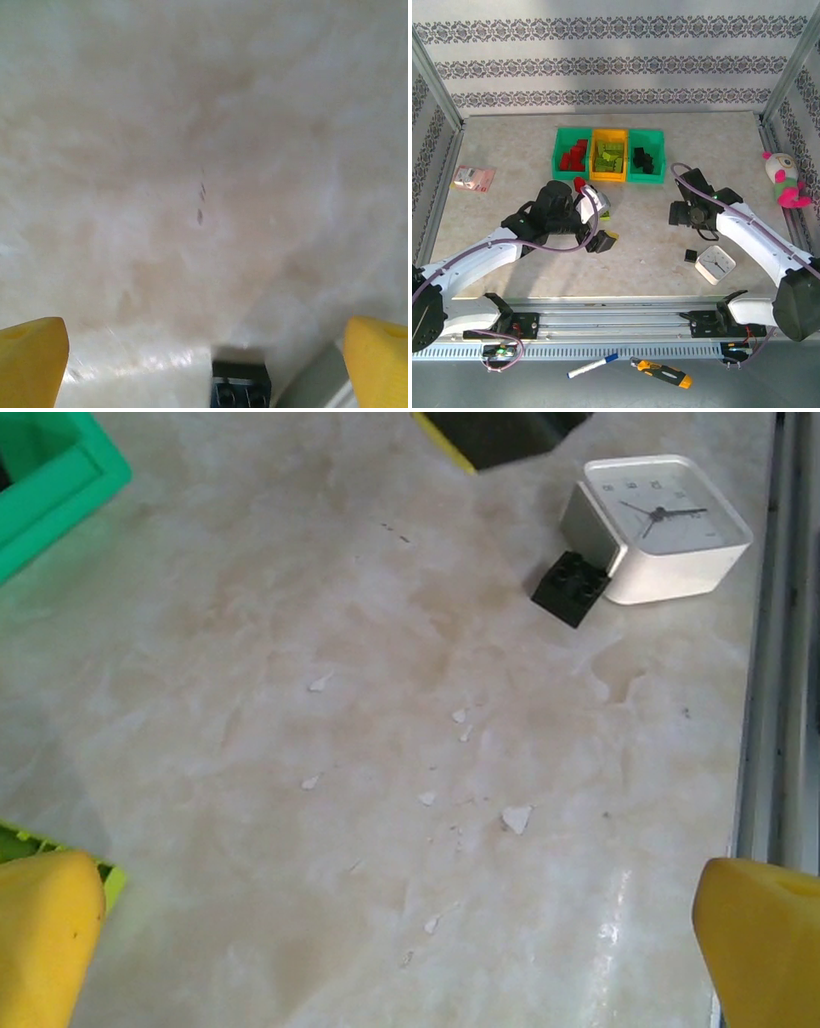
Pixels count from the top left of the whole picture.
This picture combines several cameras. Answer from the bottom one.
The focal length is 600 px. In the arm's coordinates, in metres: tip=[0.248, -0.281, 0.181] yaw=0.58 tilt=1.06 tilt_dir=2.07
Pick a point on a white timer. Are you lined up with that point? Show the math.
White timer: pixel (660, 525)
Spot straight below the gripper: (334, 998)
Error right in the picture ≈ 0.174 m
Error up in the picture ≈ 0.246 m
Picture right, in the arm's axes = (cos(yaw), sin(yaw)) = (cos(0.58), sin(0.58)) = (0.836, 0.548)
Picture up, in the arm's axes = (-sin(yaw), cos(yaw)) = (-0.548, 0.836)
Move = error right × picture right + error up × picture up = 0.174 × (0.836, 0.548) + 0.246 × (-0.548, 0.836) = (0.011, 0.301) m
Target = tip + move = (0.248, -0.281) + (0.011, 0.301) = (0.259, 0.020) m
Length of the move = √(0.011² + 0.301²) = 0.301 m
Lined up (within 0.02 m)? 0.301 ≥ 0.02, so no
